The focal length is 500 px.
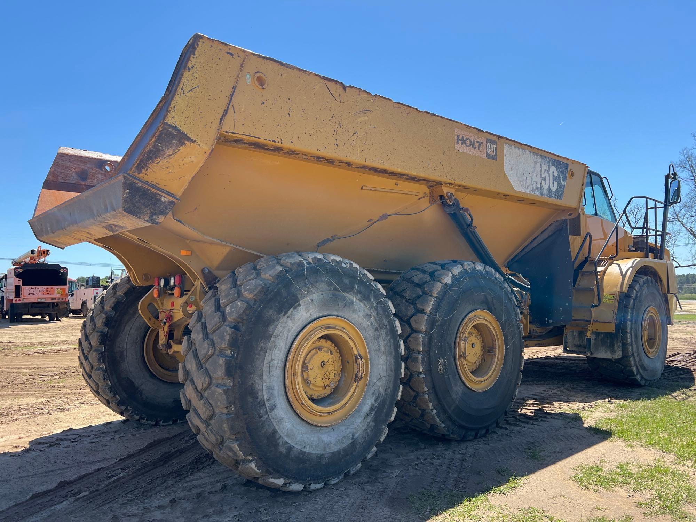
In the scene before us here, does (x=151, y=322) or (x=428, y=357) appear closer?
(x=428, y=357)

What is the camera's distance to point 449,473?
3170 millimetres

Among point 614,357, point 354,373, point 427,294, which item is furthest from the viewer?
point 614,357

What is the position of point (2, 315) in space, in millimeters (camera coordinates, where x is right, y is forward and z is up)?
(-16422, 23922, -2609)

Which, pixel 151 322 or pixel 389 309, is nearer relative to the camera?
pixel 389 309

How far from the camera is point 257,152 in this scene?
3.06 metres

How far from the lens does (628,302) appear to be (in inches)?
229

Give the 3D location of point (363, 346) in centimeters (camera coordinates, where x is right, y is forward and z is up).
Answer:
(10, 317, -54)

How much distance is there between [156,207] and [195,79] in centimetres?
70

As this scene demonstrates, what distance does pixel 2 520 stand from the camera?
273 centimetres

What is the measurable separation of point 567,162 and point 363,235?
2564mm

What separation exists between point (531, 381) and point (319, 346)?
4.45 meters

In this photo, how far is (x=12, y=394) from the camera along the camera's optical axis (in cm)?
615

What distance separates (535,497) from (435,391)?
37.5 inches

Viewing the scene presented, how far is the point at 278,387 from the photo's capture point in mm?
2768

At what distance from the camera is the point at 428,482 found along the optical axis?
302 centimetres

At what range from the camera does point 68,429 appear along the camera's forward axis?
4.48m

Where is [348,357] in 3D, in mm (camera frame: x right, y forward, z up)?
(3, 3191, -615)

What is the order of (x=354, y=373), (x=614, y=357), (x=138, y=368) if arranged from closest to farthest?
1. (x=354, y=373)
2. (x=138, y=368)
3. (x=614, y=357)

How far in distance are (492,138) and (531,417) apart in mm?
2534

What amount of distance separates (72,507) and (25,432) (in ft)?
6.69

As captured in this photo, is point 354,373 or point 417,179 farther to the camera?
point 417,179

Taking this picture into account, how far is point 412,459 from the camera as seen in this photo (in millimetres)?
3408
